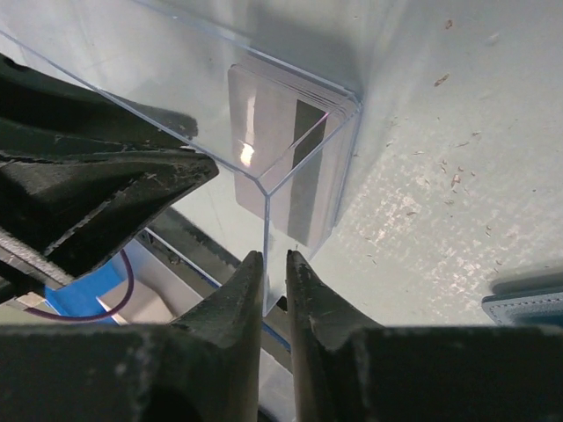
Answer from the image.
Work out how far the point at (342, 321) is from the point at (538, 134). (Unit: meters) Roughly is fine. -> Around 0.09 meters.
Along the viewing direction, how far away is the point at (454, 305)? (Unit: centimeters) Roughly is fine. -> About 19 centimeters from the camera.
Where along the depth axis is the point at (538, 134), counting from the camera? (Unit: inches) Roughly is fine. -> 5 inches, roughly.
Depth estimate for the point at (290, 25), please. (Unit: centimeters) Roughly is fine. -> 15 centimeters or so.
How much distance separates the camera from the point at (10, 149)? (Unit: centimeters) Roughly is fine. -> Its depth is about 12 centimeters.
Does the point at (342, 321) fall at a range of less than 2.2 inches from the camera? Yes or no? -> no
